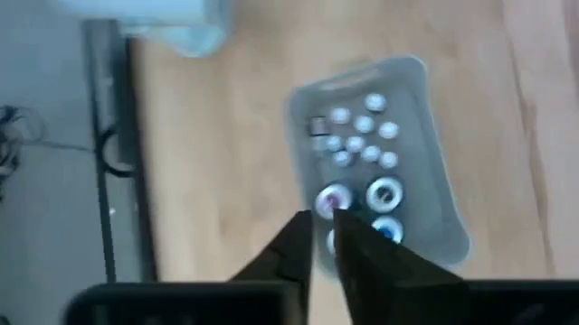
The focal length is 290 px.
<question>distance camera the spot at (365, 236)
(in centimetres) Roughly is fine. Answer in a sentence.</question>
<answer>I'd estimate 8 centimeters.</answer>
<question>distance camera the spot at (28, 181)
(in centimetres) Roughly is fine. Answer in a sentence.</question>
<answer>I'd estimate 52 centimeters.</answer>
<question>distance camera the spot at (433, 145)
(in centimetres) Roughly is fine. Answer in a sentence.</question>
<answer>I'd estimate 31 centimeters.</answer>
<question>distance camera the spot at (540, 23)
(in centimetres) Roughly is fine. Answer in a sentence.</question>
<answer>I'd estimate 28 centimeters.</answer>
